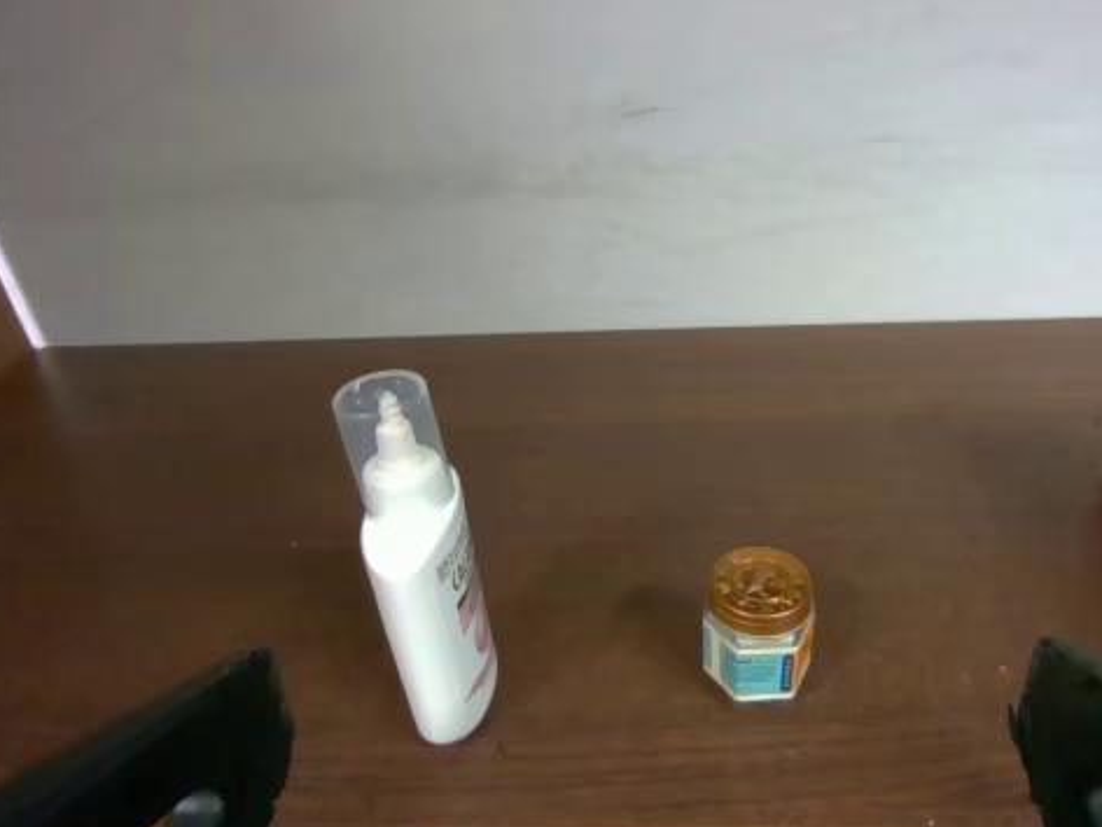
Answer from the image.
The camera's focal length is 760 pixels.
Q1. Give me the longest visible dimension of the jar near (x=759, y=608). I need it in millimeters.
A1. Approximately 60 mm.

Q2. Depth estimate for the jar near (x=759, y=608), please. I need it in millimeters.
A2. Approximately 280 mm.

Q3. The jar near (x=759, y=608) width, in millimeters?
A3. Approximately 41 mm.

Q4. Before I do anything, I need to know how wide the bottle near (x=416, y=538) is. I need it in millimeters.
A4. Approximately 33 mm.

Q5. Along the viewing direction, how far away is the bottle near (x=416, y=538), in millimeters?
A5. Approximately 240 mm.

